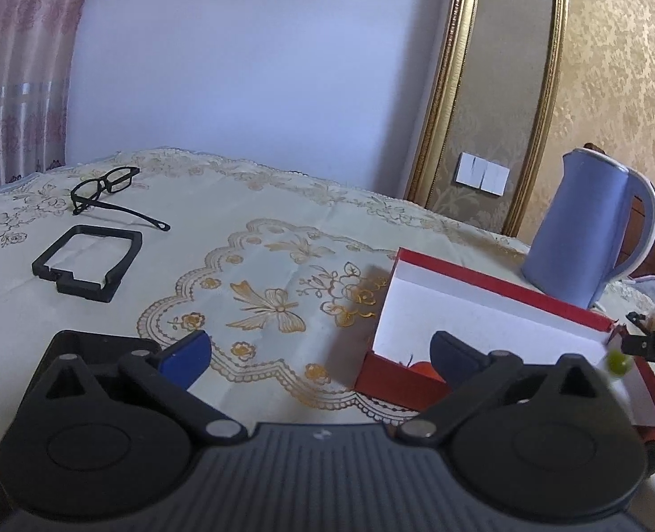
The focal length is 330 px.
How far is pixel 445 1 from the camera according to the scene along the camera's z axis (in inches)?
27.32

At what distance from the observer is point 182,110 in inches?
34.09

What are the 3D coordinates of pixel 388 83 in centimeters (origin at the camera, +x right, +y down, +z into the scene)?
(17.8, -52.6, 84.8)

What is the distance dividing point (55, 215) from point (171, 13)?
85.0 centimetres

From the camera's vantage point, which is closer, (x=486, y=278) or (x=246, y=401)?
(x=246, y=401)

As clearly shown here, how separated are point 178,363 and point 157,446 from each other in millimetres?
56

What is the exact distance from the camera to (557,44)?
0.68m

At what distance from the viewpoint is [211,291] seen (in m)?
0.26

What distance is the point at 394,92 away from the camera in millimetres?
861

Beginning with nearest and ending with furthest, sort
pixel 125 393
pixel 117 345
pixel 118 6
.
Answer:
pixel 125 393 < pixel 117 345 < pixel 118 6

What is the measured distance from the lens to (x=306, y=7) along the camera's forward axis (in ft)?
2.45

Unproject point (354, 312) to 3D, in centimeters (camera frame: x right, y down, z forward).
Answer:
(2.2, 3.9, 28.0)

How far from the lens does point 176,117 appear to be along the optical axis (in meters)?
0.87

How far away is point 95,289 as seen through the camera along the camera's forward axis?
208 mm

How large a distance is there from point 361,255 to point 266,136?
2.211ft

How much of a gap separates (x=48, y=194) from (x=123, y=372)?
1.484 feet

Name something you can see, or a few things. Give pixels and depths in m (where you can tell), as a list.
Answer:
- orange-red fruit (422, 367)
- desk (250, 247): 0.345 m

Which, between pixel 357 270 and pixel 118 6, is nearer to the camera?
pixel 357 270
